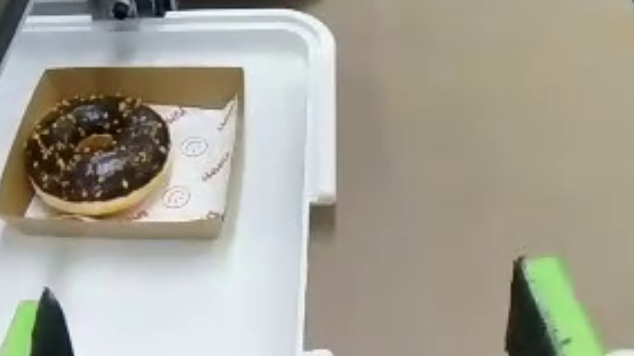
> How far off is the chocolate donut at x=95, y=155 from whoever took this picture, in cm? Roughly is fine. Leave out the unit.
49
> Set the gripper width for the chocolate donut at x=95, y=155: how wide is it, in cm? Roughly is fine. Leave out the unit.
9
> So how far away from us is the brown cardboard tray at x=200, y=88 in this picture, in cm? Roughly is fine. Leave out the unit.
55
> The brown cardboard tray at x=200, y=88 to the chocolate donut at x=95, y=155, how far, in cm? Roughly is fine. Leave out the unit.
10
